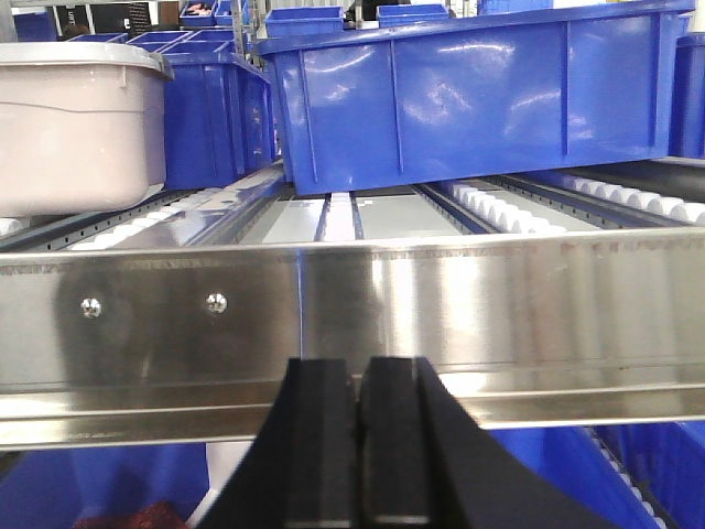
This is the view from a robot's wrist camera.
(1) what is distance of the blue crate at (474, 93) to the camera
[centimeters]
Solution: ~59.7 cm
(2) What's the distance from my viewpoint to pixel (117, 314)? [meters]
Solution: ~0.237 m
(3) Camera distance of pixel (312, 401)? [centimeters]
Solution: ~9.3 cm
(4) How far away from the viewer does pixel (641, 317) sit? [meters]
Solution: ~0.237 m
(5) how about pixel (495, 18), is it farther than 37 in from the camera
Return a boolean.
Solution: False
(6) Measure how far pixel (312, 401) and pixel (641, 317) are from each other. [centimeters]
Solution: ~19.4 cm
